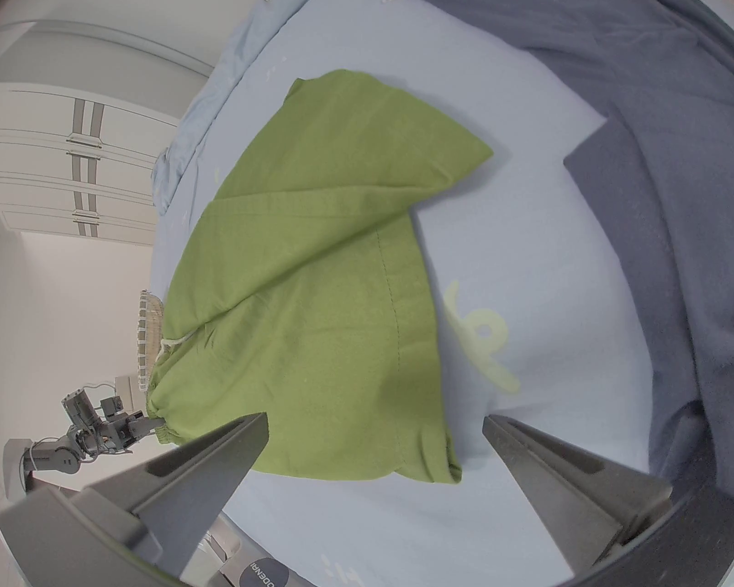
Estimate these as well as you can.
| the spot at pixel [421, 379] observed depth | 10.1 centimeters |
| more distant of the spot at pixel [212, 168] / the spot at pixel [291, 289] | The spot at pixel [212, 168] |
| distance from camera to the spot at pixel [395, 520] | 10.2 centimeters |
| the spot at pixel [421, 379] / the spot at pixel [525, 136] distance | 12.3 centimeters |
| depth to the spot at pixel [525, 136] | 8.5 centimeters |
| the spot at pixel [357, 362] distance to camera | 11.7 centimeters |
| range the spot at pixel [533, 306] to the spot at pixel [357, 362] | 8.5 centimeters |
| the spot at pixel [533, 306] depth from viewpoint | 8.1 centimeters |
